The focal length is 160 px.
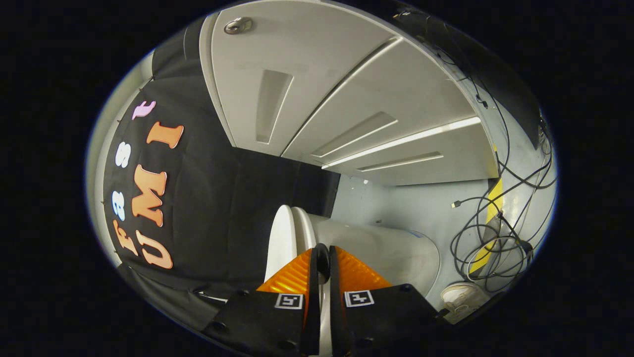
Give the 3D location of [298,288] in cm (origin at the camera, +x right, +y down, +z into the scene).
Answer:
(-1.4, 7.3, 8.0)

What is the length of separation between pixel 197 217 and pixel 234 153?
1.476ft

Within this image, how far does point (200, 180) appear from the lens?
2.174ft

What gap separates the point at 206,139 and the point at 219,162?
162 millimetres

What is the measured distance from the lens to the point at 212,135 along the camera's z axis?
667 millimetres

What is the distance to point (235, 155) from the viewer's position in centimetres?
75.6

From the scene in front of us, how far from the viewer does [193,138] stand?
0.610m

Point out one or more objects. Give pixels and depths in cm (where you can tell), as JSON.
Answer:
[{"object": "black cloth wall", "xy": [217, 198], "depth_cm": 72.5}, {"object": "floor", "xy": [410, 208]}, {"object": "yellow strip", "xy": [492, 211]}, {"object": "round metal fitting", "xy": [237, 25]}, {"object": "light-coloured shoe", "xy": [462, 297]}, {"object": "toilet lid", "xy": [279, 238]}]

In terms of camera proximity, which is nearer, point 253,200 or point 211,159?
point 211,159

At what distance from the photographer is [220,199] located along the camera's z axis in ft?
2.411

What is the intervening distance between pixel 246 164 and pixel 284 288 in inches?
32.96

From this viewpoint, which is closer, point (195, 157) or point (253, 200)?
point (195, 157)

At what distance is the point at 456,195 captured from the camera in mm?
269

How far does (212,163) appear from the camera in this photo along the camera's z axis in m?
0.693

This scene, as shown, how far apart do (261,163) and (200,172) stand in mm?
347

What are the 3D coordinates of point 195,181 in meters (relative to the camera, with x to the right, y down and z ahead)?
(-0.648, -0.023, 0.646)

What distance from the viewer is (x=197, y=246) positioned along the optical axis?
25.77 inches
